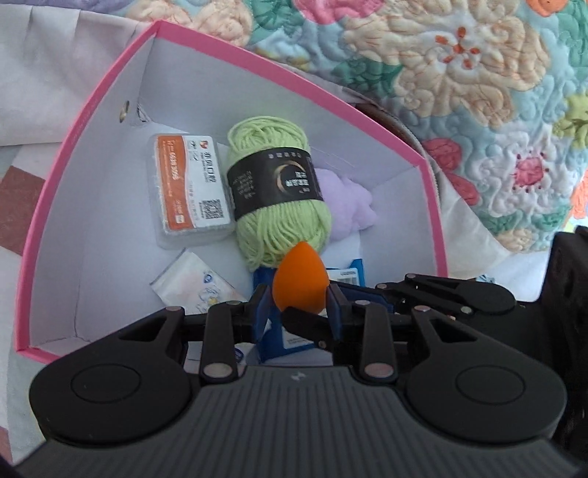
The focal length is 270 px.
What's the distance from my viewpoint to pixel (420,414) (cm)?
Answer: 4 cm
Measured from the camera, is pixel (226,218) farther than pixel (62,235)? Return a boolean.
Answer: True
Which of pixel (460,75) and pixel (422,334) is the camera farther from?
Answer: Pixel (460,75)
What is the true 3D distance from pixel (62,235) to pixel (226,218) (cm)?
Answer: 12 cm
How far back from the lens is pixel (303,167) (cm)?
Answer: 21 cm
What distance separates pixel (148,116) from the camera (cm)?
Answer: 21 cm
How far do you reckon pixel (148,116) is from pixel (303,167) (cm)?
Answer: 15 cm
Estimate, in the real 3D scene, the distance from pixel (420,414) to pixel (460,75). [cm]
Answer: 24 cm
